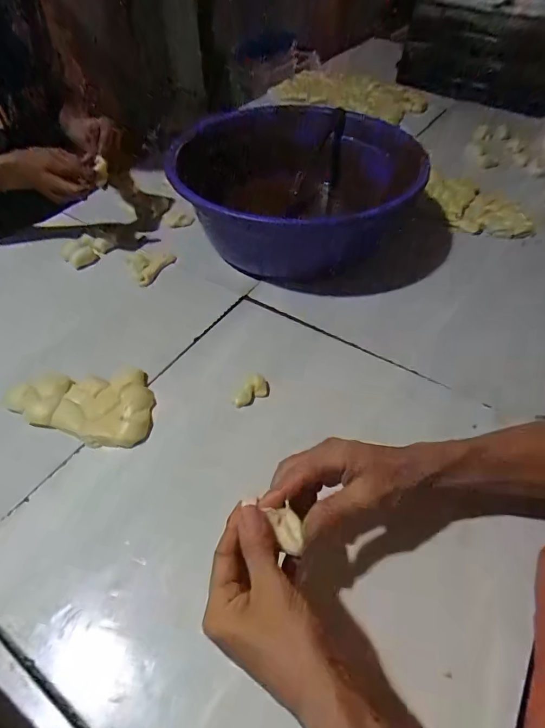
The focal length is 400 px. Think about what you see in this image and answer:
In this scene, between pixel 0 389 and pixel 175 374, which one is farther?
pixel 0 389

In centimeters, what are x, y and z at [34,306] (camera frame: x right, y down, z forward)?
(-42.9, -10.4, 72.5)

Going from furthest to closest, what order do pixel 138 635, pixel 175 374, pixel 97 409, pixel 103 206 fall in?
pixel 103 206 → pixel 175 374 → pixel 97 409 → pixel 138 635

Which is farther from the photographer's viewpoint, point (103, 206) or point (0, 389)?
point (103, 206)

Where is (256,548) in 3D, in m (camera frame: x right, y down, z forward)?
(-0.012, 0.134, 0.294)

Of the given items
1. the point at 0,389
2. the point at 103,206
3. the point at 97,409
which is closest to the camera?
the point at 97,409

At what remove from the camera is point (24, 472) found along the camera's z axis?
0.677 metres

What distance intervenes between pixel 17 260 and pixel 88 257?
11.3cm

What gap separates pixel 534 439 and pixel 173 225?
0.715 meters

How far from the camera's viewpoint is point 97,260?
0.730 metres

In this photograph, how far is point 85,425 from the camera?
49.4 cm

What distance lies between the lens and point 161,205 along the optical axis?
81.9cm

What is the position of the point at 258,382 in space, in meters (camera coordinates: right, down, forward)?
(-0.018, 0.025, 0.533)

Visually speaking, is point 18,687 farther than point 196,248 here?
No

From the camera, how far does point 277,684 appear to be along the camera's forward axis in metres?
0.249

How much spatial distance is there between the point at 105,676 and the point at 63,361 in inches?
21.48

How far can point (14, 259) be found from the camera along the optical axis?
69.4 cm

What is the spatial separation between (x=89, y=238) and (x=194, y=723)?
0.702 metres

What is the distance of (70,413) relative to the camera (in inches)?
19.96

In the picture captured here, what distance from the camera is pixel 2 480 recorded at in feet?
2.147

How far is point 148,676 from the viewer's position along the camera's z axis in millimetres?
350

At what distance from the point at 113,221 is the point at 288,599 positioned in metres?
0.802

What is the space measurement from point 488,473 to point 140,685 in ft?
1.172
